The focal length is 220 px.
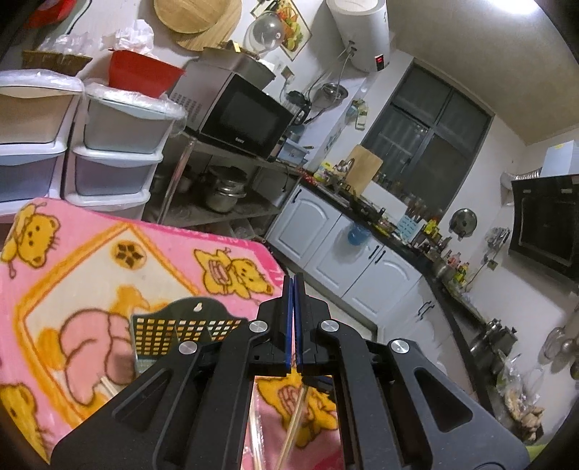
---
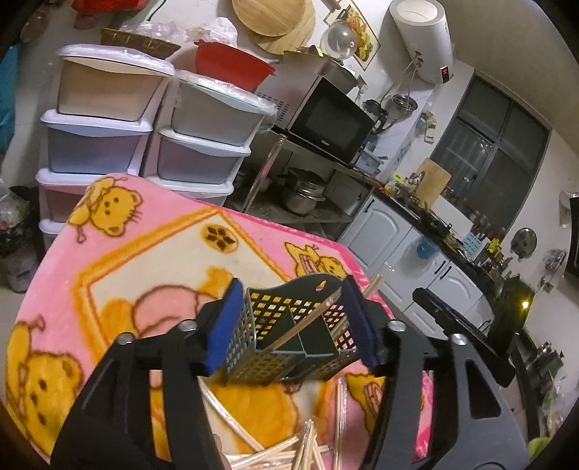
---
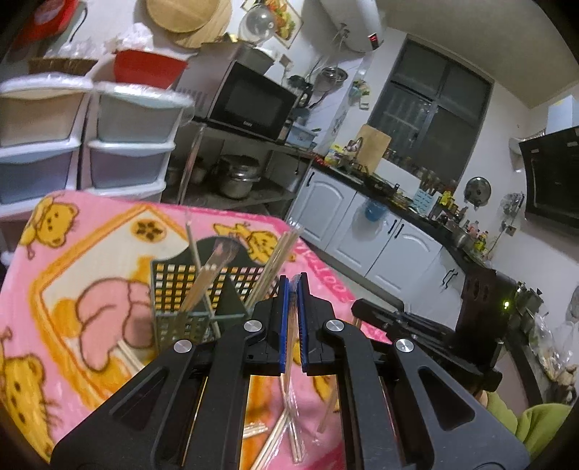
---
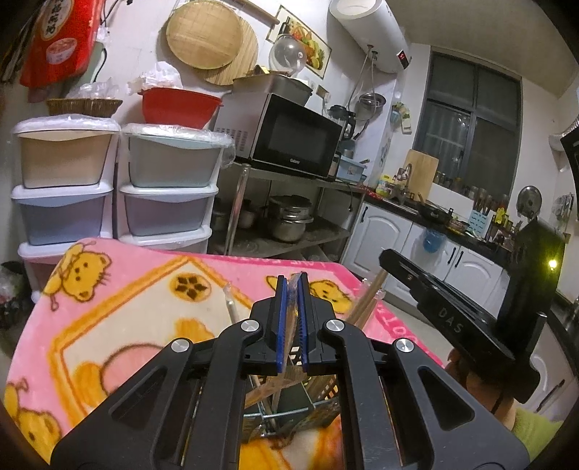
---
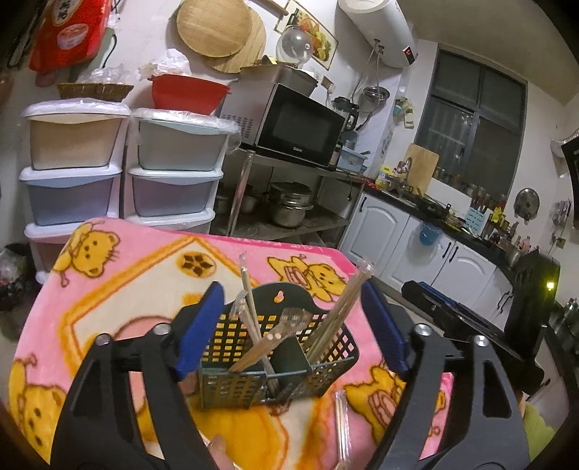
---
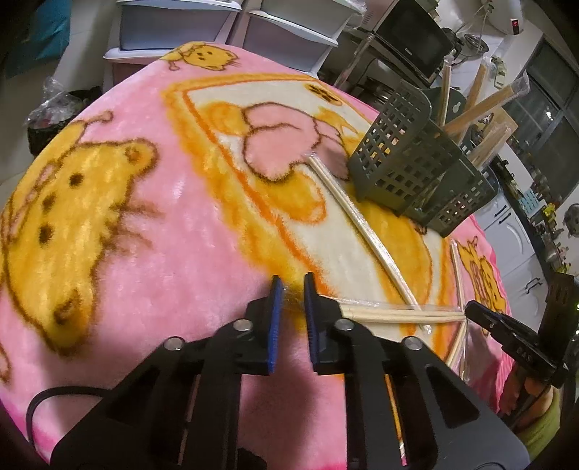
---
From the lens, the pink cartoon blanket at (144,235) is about 0.3 feet away.
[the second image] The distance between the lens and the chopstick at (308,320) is 0.5 feet.
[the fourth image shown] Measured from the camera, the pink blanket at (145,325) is 0.9 feet away.
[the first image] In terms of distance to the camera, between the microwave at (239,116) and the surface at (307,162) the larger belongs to the surface at (307,162).
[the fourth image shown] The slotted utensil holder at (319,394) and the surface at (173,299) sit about 1.0 feet from each other.
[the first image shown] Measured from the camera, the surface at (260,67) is 2.2 feet away.
